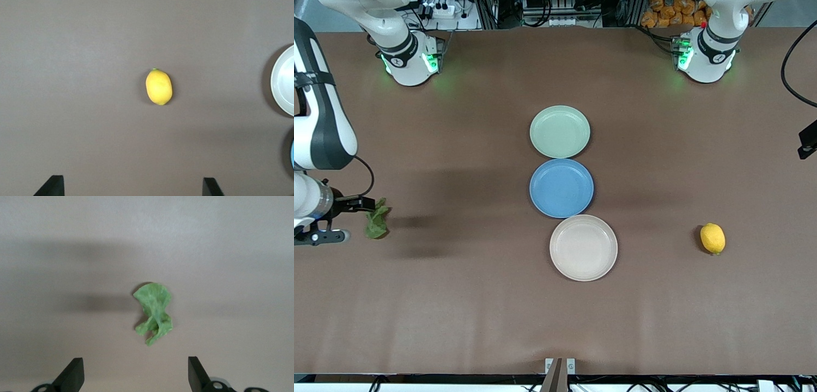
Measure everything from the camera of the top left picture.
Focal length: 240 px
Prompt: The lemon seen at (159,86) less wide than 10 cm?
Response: yes

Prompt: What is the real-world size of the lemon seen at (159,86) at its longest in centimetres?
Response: 9

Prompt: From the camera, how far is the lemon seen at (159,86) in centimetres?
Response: 56

